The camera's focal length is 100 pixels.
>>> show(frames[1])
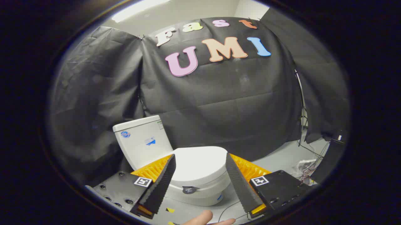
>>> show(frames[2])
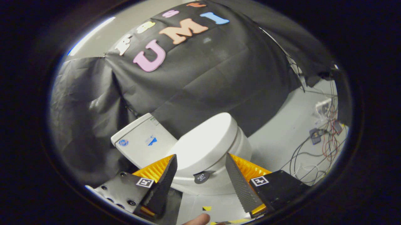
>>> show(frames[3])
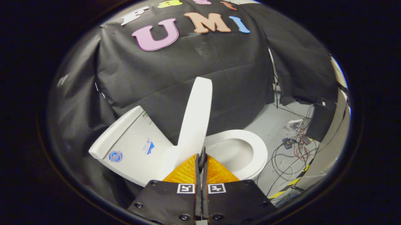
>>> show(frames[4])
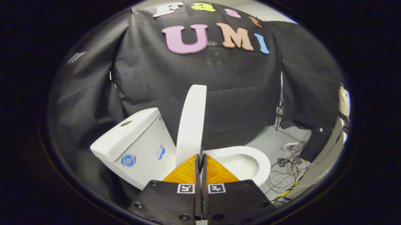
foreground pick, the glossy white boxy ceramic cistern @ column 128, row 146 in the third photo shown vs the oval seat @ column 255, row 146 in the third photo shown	The glossy white boxy ceramic cistern.
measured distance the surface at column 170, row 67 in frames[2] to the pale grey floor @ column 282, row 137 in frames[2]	104 centimeters.
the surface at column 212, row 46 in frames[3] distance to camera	58 centimeters.
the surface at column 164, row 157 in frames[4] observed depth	37 centimeters.
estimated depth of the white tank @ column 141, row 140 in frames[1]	50 centimeters.
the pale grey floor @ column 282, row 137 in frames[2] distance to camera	56 centimeters.
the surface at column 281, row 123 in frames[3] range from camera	90 centimeters.
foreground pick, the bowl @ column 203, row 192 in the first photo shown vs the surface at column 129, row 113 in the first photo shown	The bowl @ column 203, row 192 in the first photo shown.
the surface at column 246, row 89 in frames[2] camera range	72 centimeters.
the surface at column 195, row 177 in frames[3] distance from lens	8 centimeters.
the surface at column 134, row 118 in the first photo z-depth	76 centimeters.
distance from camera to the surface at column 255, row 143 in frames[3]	38 centimeters.
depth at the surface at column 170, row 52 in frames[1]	78 centimeters.
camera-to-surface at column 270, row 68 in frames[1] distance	69 centimeters.
